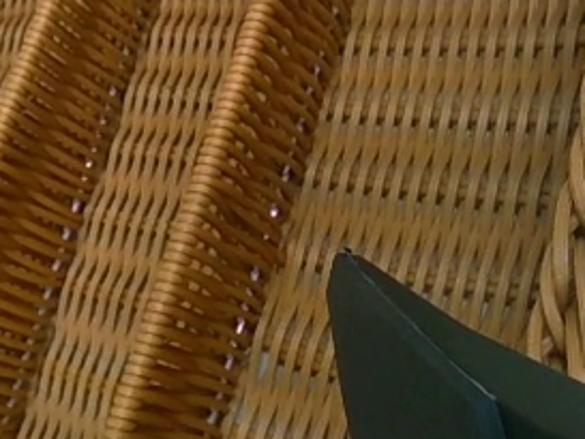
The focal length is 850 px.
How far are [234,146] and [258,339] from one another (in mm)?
64

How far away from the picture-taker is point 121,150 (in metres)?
0.310

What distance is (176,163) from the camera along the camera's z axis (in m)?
0.299

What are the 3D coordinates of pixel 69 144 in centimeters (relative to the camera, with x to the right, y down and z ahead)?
(-8.0, -2.7, 29.6)

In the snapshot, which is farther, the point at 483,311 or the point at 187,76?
the point at 187,76

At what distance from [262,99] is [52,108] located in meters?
0.084

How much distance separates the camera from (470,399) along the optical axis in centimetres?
8.8

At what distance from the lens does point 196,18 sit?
1.035ft

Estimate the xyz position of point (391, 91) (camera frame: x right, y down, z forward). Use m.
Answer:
(0.031, -0.041, 0.275)

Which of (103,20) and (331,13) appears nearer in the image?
(331,13)

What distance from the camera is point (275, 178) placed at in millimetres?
260

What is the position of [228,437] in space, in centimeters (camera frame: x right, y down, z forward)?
(-2.0, 6.6, 25.9)

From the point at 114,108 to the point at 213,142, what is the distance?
97 mm

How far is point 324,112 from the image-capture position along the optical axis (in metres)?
0.280

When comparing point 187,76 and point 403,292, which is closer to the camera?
point 403,292

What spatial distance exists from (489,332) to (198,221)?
0.275 ft

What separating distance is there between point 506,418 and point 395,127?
0.637 feet

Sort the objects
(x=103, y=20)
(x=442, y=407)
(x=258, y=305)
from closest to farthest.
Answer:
(x=442, y=407) < (x=258, y=305) < (x=103, y=20)

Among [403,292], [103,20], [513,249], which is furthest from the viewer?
[103,20]

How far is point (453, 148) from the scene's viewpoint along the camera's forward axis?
259 millimetres

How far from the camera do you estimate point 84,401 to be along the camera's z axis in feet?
0.941

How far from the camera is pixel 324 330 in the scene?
0.850ft
